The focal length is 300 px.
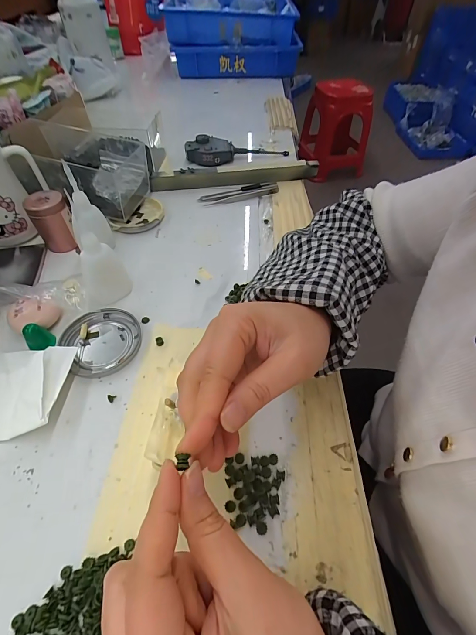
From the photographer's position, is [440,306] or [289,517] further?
[440,306]

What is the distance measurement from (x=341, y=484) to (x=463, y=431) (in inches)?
3.70

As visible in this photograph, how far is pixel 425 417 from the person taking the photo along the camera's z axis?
22.9 cm

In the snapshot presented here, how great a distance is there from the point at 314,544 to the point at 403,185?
341 millimetres

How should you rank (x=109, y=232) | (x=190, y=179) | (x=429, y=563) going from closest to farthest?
(x=429, y=563)
(x=109, y=232)
(x=190, y=179)

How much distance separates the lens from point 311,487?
234mm

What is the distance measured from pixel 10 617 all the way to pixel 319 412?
250 mm

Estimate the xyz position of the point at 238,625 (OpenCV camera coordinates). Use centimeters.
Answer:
(0.0, 11.7, 11.6)

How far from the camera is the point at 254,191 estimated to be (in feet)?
1.60

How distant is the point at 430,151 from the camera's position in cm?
224.6

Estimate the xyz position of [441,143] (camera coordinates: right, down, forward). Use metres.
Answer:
(1.502, -1.286, 2.249)

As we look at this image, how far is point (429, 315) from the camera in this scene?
9.93 inches

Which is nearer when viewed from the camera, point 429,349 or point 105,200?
point 429,349

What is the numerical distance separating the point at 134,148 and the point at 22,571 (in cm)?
46.5

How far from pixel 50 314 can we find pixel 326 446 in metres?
0.29

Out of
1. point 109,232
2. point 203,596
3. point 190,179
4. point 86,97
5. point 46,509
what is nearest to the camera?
point 203,596

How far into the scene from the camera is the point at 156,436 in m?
0.22

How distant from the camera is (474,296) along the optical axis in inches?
8.67

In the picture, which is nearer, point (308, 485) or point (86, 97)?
point (308, 485)

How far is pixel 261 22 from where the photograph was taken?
79.9 cm

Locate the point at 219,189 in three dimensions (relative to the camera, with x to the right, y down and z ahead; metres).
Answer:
(-0.030, -0.211, 0.503)

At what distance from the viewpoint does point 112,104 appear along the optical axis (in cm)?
81.9

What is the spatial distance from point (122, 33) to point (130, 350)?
4.221 ft
